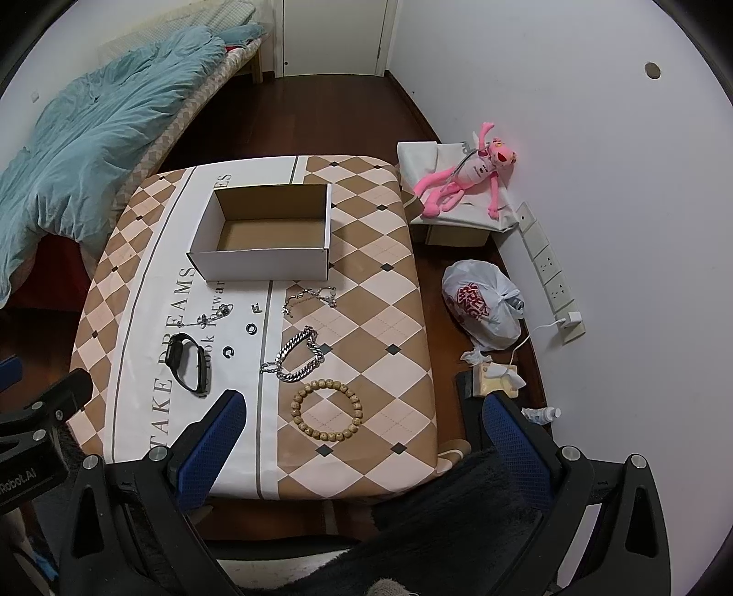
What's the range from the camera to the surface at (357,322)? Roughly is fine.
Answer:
about 35 centimeters
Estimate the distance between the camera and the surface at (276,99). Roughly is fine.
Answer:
about 146 centimeters
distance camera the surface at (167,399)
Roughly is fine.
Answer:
about 28 centimeters
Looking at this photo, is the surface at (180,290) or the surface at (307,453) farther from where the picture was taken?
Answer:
the surface at (180,290)
